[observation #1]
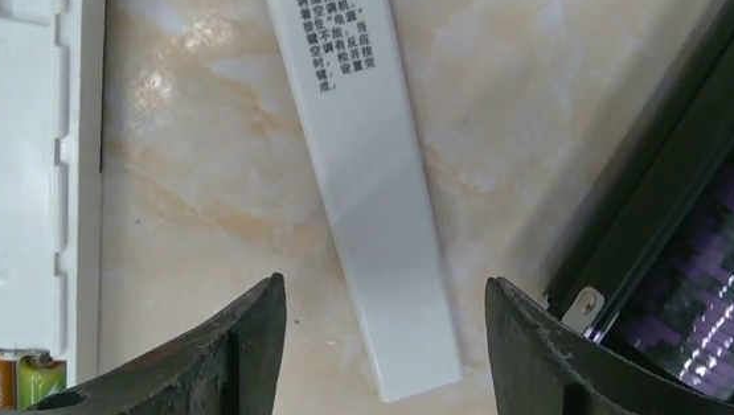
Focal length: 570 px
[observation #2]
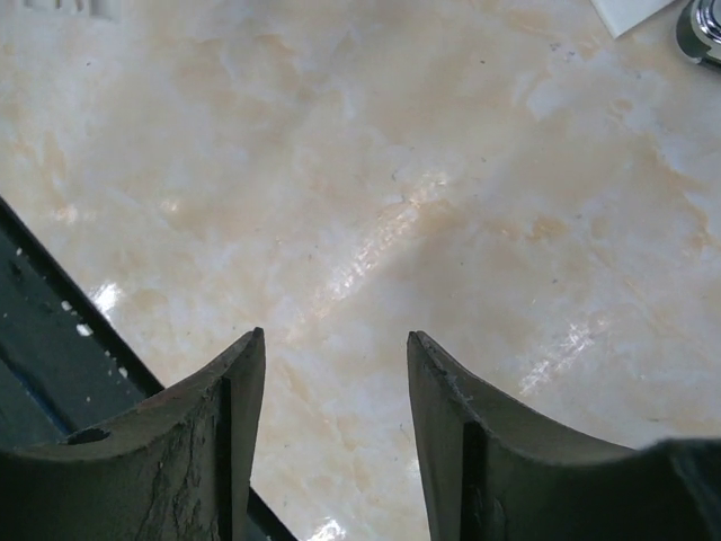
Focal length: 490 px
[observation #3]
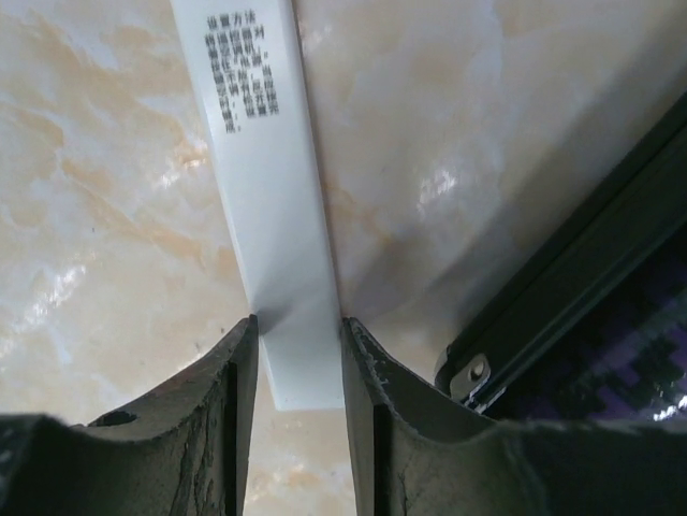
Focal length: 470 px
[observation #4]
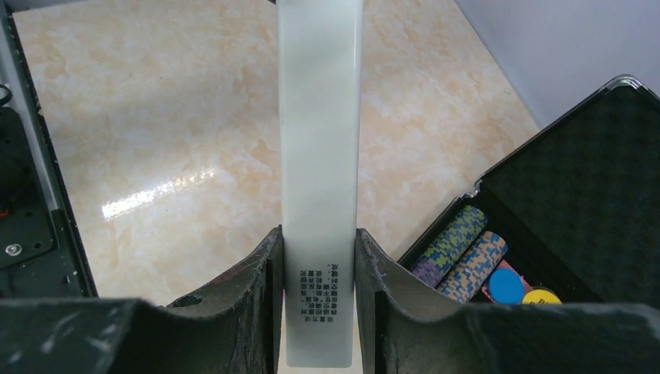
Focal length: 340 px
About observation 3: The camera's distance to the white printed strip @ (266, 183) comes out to 12.9 cm.
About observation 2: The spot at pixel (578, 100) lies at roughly 20.9 cm from the camera.
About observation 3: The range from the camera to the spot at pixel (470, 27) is 11.3 cm.
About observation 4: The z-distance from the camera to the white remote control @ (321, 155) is 12.2 cm.
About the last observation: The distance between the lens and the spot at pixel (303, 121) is 11.9 cm.
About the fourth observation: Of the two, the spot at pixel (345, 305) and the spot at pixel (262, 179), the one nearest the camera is the spot at pixel (345, 305).
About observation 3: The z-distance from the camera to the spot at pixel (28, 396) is 17.5 cm.
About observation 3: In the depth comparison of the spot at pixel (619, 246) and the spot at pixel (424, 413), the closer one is the spot at pixel (424, 413).
